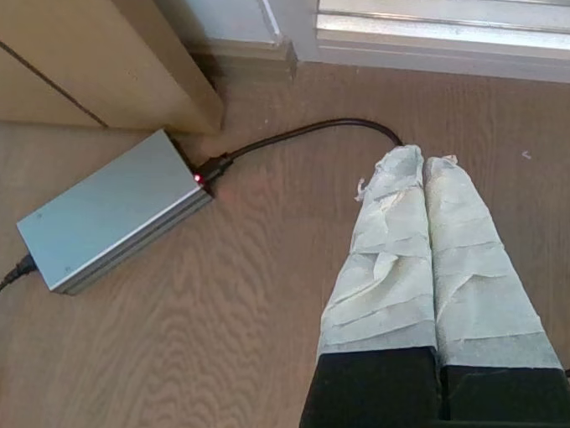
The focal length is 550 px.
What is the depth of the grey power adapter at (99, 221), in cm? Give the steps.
Physical size ≈ 20.9 cm
Edge pixels: (36, 264), (186, 164)
Size in the image = √((186 - 36)² + (264 - 164)²) = 180 px
Distance from the camera = focal length × physical size / size in the image = 550 × 20.9 / 180 = 63.9 cm
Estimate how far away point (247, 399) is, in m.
0.644
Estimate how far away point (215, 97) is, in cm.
69.3
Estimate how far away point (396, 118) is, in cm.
74.3
